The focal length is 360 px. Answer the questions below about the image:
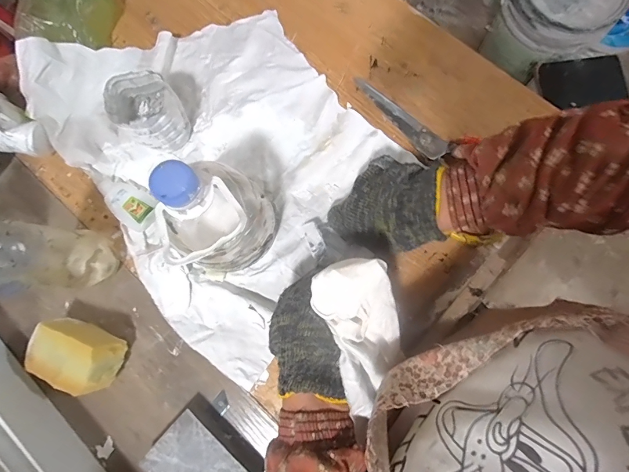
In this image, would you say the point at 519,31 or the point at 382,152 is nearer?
the point at 382,152

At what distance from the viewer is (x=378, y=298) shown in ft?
0.886

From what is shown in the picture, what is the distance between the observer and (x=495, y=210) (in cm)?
28.0

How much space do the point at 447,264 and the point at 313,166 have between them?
0.602ft

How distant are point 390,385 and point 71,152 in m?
0.432

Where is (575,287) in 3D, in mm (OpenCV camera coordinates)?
(881, 175, 1210)

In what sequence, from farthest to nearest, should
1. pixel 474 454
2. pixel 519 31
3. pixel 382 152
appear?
pixel 519 31, pixel 382 152, pixel 474 454

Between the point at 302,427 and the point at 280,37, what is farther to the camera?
the point at 280,37

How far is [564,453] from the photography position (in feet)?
0.547

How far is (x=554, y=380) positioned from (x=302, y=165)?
0.306m

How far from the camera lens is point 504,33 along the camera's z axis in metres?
1.061

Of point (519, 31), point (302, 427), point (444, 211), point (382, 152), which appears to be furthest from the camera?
point (519, 31)

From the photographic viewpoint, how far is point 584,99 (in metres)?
1.034

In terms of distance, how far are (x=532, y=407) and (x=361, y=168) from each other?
11.28 inches

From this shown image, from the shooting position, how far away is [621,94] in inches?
41.23

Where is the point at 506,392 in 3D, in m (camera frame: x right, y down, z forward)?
(0.109, 0.089, 0.203)

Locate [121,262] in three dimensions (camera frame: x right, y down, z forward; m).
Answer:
(-0.218, 0.030, 0.404)

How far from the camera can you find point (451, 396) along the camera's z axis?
22.7 cm

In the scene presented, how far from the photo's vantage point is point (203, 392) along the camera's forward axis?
0.378 metres

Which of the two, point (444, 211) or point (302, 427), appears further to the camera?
point (444, 211)

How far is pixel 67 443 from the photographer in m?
0.354

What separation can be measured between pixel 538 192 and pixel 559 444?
0.553 ft

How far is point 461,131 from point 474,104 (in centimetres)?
3.8
